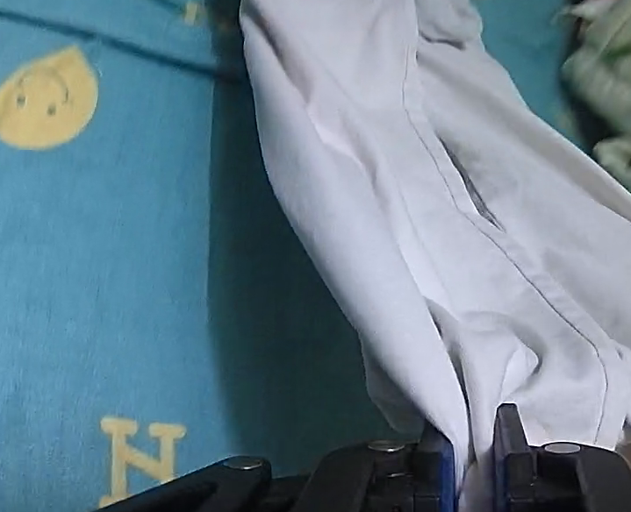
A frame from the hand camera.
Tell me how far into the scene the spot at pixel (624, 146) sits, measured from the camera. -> Approximately 0.569 metres.
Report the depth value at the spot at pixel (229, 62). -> 0.415 metres from the camera.
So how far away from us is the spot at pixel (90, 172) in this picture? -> The spot at pixel (90, 172) sits about 0.347 metres away.
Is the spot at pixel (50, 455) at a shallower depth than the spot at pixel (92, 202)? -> Yes
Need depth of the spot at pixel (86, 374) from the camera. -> Somewhere near 0.302 metres.
